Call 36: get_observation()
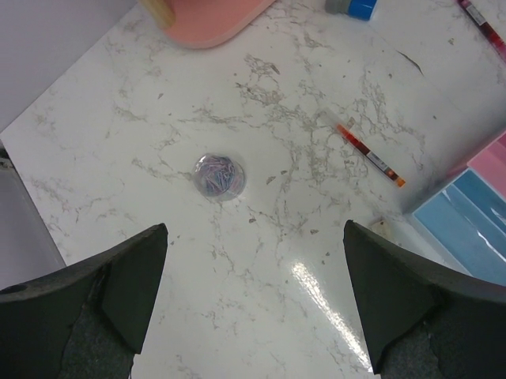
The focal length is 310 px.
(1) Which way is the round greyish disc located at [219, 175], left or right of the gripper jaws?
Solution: Left, I think.
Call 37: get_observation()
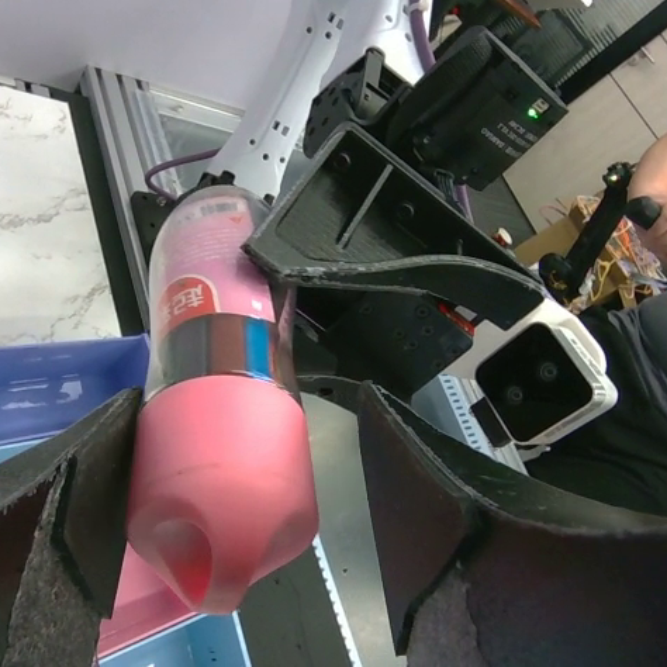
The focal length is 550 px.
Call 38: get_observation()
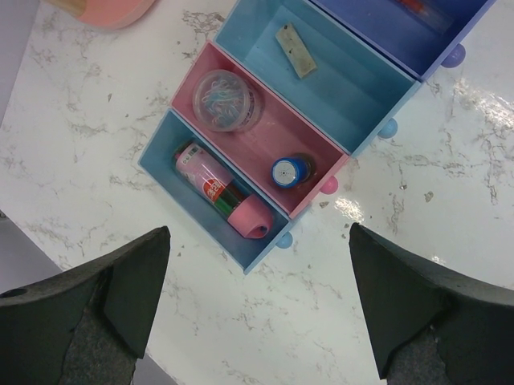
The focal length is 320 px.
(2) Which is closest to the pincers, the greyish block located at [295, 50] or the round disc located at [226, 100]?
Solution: Pretty sure it's the round disc.
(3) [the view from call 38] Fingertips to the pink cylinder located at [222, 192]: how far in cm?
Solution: My estimate: 19.1 cm.
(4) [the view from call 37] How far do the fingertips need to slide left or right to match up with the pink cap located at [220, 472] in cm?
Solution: Looks like 0.5 cm to the left.
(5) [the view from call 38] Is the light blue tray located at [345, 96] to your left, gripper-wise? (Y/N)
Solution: N.
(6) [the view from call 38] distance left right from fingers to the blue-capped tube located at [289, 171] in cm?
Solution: 2.7 cm to the right, more or less.
